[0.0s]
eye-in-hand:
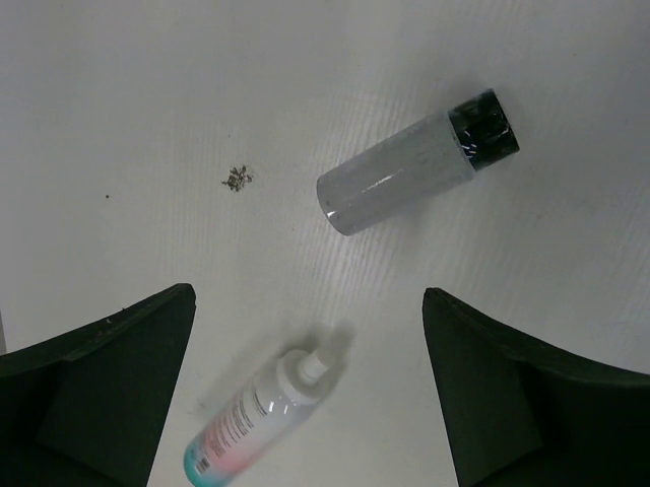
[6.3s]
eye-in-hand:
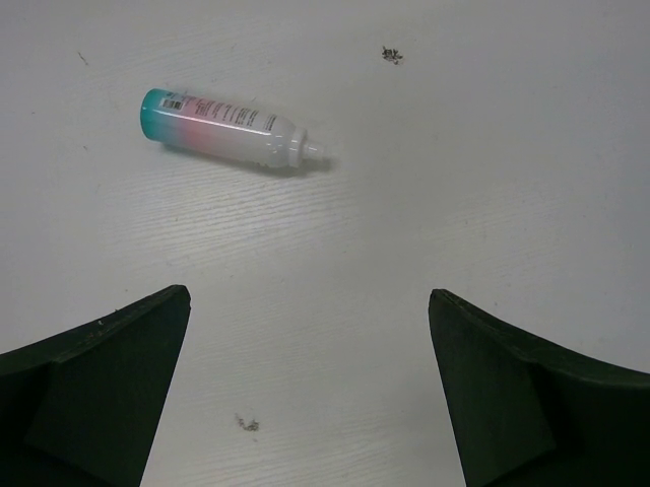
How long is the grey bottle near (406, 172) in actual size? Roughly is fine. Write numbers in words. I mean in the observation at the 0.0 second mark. nine centimetres
